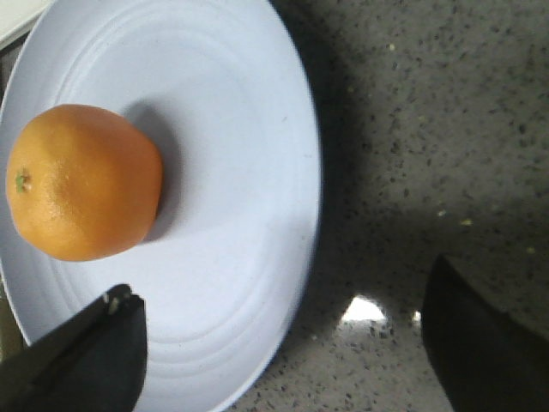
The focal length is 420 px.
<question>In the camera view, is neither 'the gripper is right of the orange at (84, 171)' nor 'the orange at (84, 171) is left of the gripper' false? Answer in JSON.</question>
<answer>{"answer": "yes"}</answer>
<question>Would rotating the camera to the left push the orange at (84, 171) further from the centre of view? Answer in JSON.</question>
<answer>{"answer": "no"}</answer>
